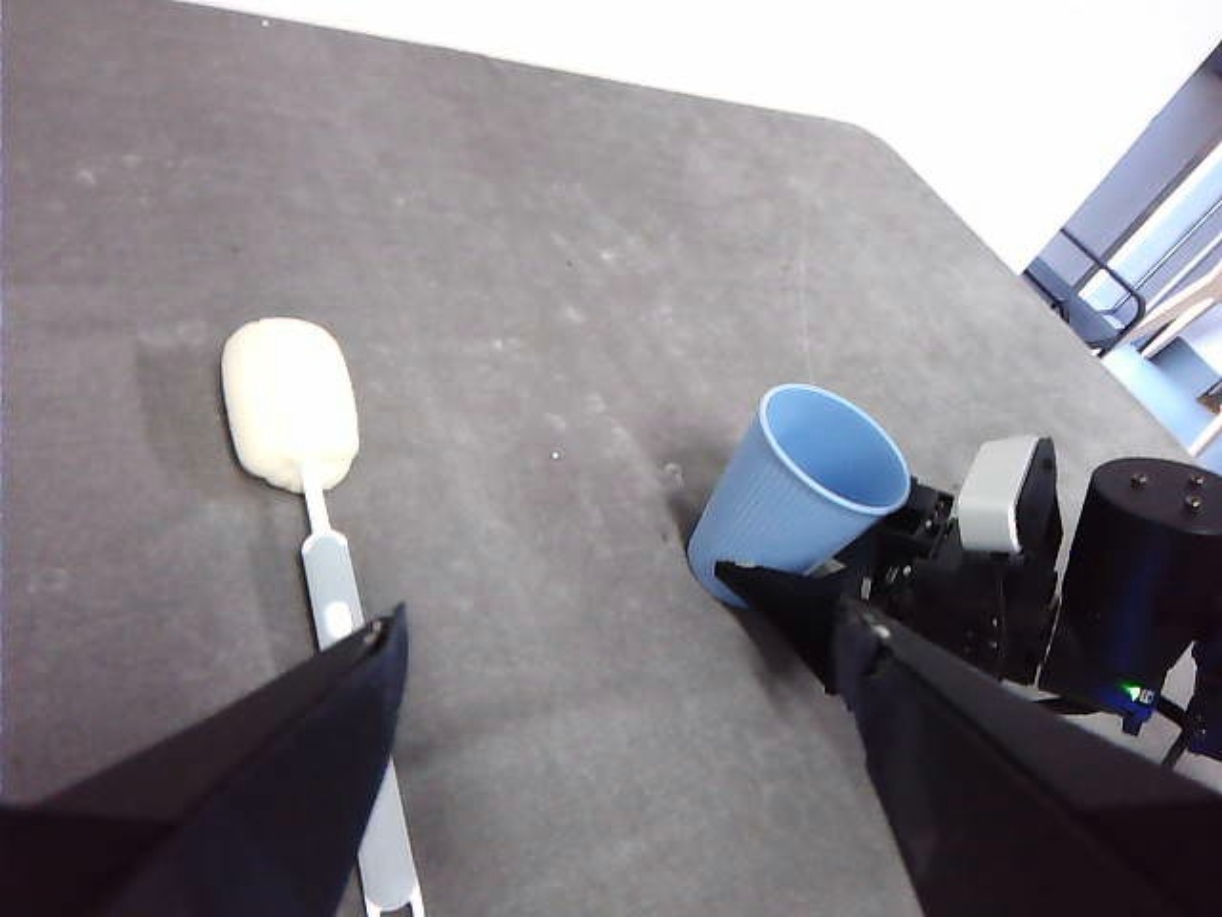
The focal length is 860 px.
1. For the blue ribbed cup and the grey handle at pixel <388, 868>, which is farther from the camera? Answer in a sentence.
Looking at the blue ribbed cup and the grey handle at pixel <388, 868>, the one further back is the blue ribbed cup.
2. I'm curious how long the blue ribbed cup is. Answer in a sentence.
The actual length of the blue ribbed cup is close to 120mm.
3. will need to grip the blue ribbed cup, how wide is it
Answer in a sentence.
From the image, the width of the blue ribbed cup is estimated at 71mm.
